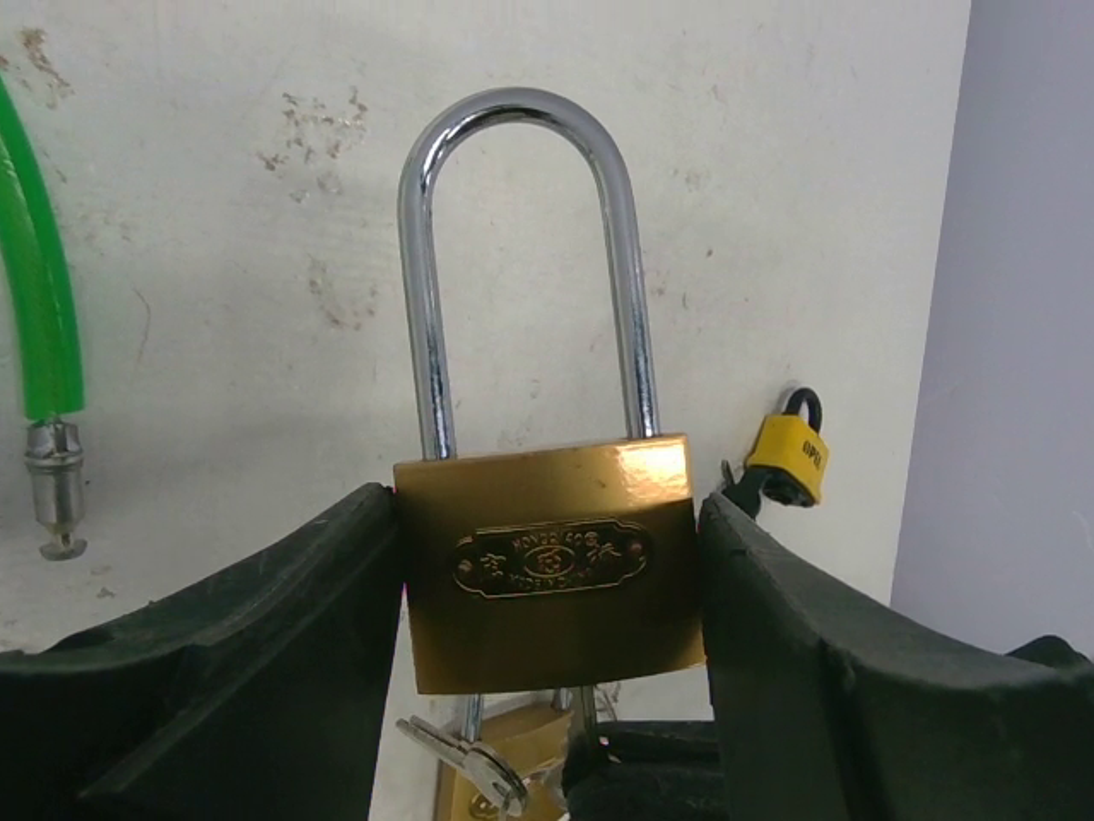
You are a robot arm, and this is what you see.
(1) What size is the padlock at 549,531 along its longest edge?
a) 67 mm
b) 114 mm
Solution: b
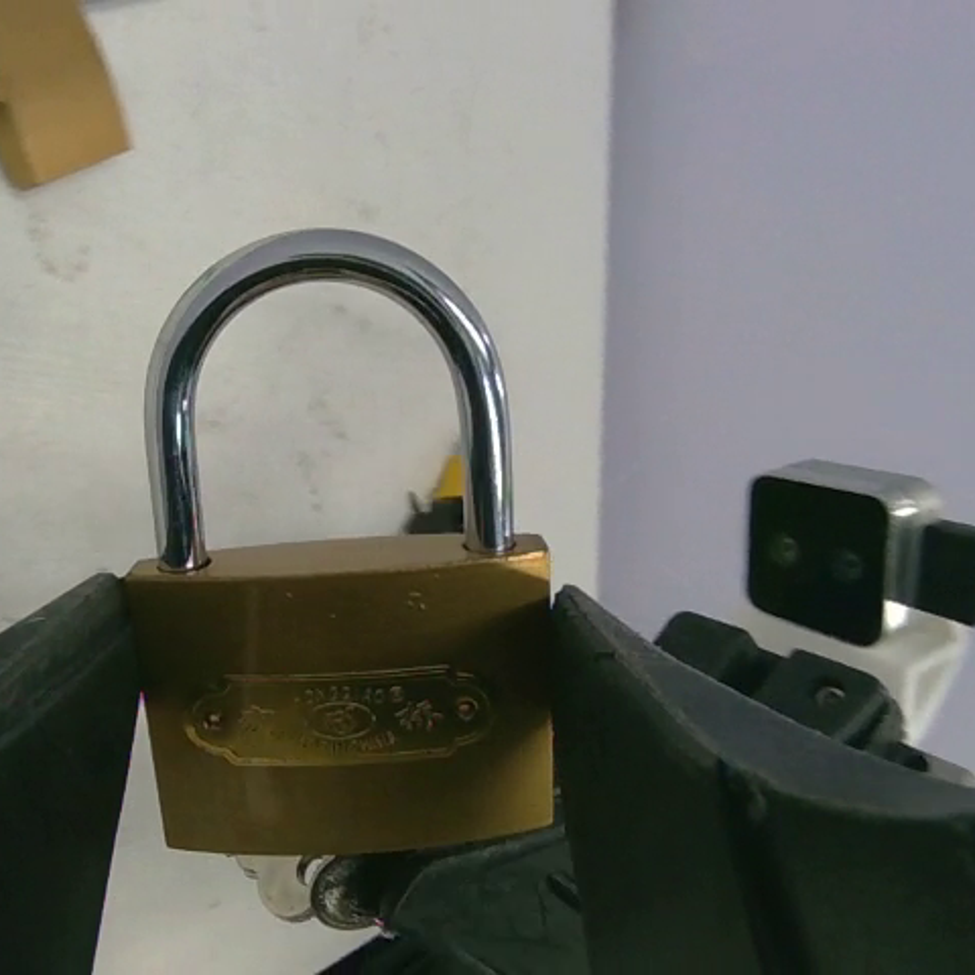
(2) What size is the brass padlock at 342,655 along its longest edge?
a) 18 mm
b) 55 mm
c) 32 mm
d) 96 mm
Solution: d
